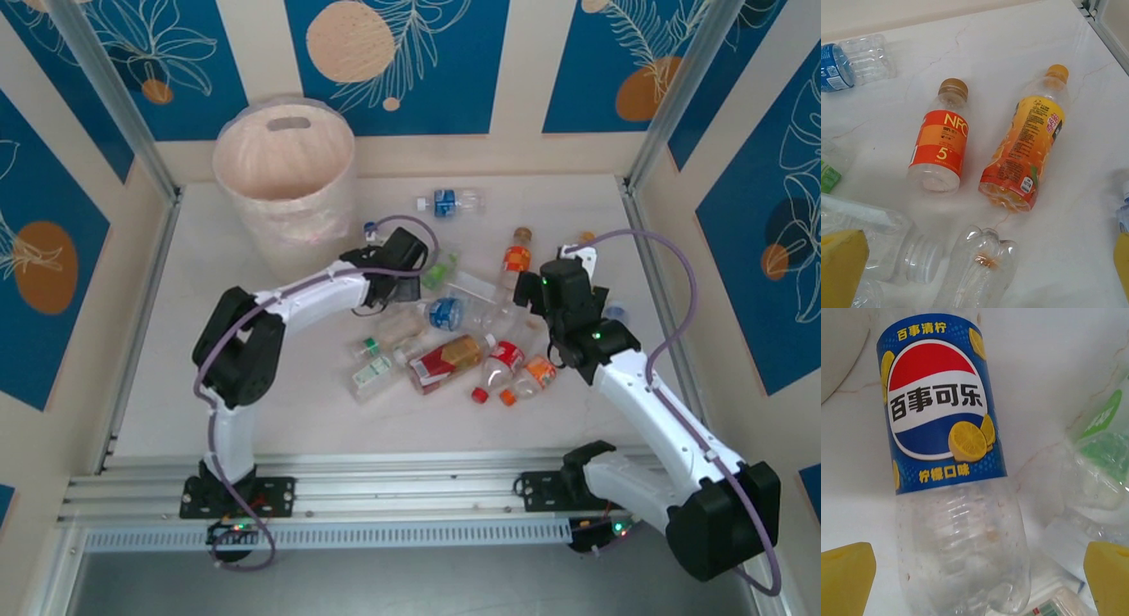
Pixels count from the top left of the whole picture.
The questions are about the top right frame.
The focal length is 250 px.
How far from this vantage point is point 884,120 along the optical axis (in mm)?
374

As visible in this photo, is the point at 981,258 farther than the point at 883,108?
No

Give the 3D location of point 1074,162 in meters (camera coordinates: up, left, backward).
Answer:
(-0.011, -0.127, -0.314)

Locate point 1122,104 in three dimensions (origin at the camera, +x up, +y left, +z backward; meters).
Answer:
(0.072, -0.214, -0.353)

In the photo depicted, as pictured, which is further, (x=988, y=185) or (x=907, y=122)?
(x=907, y=122)

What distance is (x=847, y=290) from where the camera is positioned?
0.085 metres

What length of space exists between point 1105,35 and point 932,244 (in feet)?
1.685

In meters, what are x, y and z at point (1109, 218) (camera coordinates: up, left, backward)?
(-0.073, -0.152, -0.276)

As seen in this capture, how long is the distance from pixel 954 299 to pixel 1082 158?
0.219m

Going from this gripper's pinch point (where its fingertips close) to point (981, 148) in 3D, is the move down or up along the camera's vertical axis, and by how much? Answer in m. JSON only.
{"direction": "up", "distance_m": 0.042}

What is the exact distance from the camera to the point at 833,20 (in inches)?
18.06

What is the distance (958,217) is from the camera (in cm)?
29.3

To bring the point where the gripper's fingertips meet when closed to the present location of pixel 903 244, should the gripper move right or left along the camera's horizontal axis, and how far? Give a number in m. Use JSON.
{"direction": "left", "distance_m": 0.067}

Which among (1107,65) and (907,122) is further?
(1107,65)

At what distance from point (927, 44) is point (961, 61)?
0.079 metres

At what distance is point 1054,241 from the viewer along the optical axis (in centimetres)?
27.0

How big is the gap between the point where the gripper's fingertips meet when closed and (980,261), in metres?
0.145

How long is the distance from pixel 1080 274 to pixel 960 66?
0.342 m

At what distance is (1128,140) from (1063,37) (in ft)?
0.734

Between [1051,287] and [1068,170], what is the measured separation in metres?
0.135

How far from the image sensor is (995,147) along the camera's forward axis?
1.100 ft

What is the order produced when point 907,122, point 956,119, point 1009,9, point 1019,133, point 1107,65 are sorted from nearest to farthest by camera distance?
point 1019,133 → point 956,119 → point 907,122 → point 1107,65 → point 1009,9

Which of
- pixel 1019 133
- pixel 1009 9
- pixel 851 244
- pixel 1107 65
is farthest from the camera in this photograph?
pixel 1009 9

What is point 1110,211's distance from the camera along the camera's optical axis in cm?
28.0

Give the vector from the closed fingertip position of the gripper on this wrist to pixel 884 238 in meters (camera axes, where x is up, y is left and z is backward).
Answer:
(-0.039, 0.083, -0.125)

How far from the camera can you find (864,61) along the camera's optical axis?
0.384 meters

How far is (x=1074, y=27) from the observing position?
445 millimetres
